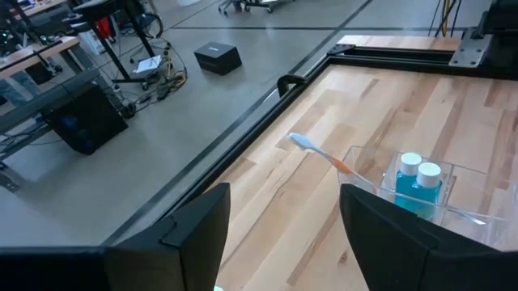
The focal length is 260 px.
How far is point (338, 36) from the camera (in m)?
2.840
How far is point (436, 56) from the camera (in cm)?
60.6
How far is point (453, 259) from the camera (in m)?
0.052
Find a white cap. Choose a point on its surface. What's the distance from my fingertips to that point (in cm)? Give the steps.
Where the fingertips would meet: pixel (285, 193), depth: about 11.0 cm
White cap: pixel (429, 175), depth: about 29.7 cm
Forward = object depth - fingertip depth = 29.7 - 11.0 = 18.7 cm
Right of the fingertips: about 18.2 cm
Down from the fingertips: about 1.2 cm
Distance = sqrt(forward^2 + right^2 + down^2) = sqrt(18.7^2 + 18.2^2 + 1.2^2) = 26.1 cm
